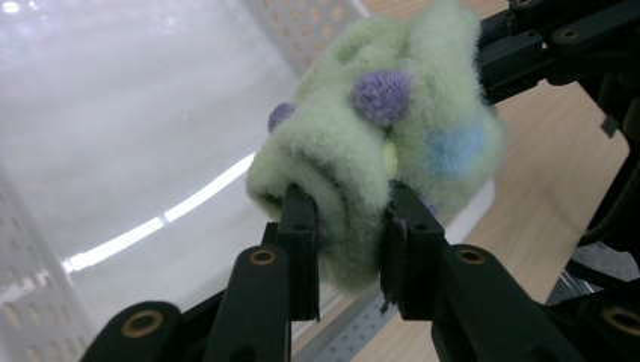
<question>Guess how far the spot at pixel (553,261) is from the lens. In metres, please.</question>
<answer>0.302 m</answer>
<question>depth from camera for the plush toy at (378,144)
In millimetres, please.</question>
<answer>93 mm</answer>
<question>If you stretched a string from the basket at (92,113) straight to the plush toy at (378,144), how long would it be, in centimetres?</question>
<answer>18.6 cm</answer>
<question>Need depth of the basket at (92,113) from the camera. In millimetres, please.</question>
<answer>194 mm</answer>
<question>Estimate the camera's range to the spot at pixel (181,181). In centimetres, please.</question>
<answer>20.0 cm</answer>
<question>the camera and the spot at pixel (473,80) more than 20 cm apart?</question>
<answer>no</answer>
